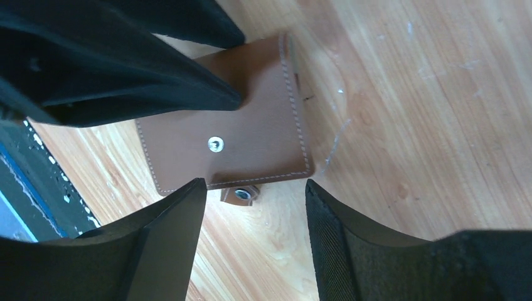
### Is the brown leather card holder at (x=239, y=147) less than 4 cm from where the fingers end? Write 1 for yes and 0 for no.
1

